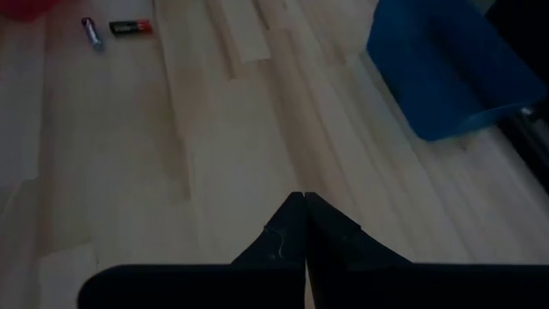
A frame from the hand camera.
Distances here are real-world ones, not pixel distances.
Point (95,177) and point (458,70): distance?

roughly 46.7 cm

Compare the depth of point (129,53) and point (47,127); which is closer to the camera?

point (47,127)

How far back from the lens is point (282,114)?

roughly 33.8 cm

What's the distance from my viewpoint to point (89,77)?

roughly 33.8 cm

What depth would a depth sensor at the camera report for point (310,108)?

roughly 34.6 cm

Pick the farther one: point (458,70) or point (95,177).

point (458,70)

Between point (89,77) and point (129,53), what's the distance?

roughly 5.5 cm

